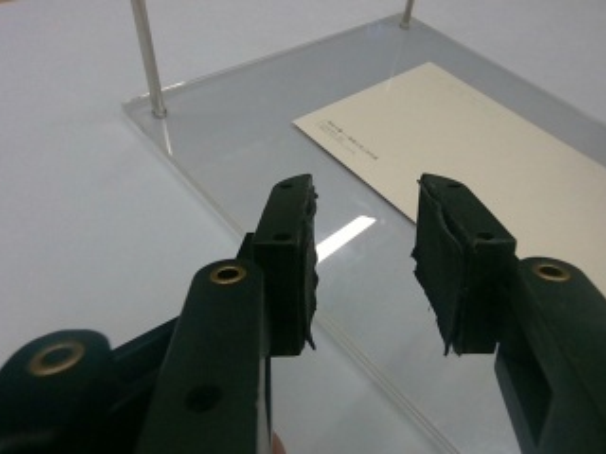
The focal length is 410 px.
Question: Give the pixel coordinates of a cream card.
Answer: (x=499, y=161)

Question: Find the depth of pixel (x=392, y=432).
Answer: Approx. 13.7 cm.

